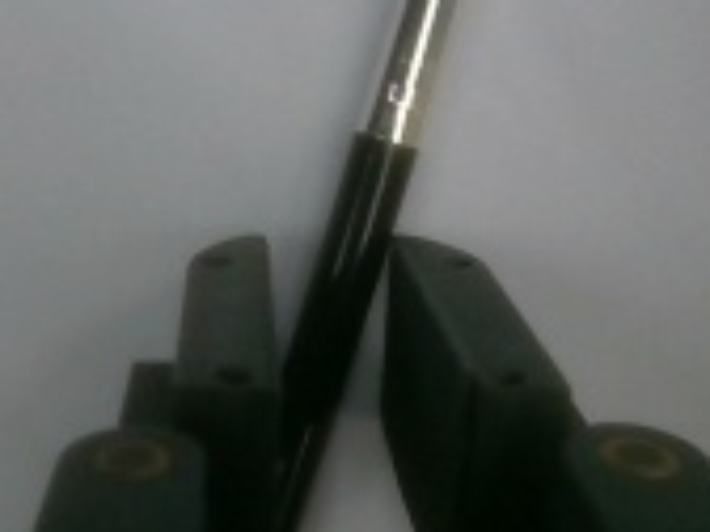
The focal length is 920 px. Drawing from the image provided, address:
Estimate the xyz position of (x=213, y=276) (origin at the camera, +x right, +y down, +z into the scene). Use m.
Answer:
(-0.014, 0.001, 0.089)

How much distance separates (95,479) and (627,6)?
0.286 ft

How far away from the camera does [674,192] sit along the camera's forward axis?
118 millimetres

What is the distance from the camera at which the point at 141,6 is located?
109mm

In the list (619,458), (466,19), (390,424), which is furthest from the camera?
(466,19)

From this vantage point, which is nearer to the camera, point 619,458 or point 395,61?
point 619,458

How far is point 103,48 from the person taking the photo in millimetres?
109

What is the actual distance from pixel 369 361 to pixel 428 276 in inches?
0.70

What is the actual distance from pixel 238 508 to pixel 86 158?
5.7 centimetres

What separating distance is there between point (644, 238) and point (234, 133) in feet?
0.171

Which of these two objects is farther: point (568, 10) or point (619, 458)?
point (568, 10)

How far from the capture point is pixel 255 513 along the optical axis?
0.070 m

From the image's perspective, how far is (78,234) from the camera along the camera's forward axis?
0.111 meters

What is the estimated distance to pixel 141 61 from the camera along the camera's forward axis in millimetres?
110

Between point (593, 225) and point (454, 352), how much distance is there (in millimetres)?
49

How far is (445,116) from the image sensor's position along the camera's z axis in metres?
0.114

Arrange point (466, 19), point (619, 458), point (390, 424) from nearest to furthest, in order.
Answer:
point (619, 458), point (390, 424), point (466, 19)

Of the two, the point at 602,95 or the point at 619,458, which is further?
the point at 602,95

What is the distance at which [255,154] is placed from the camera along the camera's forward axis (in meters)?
0.112

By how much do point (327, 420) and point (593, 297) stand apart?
3.8 cm

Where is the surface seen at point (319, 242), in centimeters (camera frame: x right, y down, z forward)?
(-0.5, -0.3, 11.2)

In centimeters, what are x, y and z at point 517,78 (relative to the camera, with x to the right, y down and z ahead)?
(1.9, -2.3, 11.5)

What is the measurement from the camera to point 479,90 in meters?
0.114
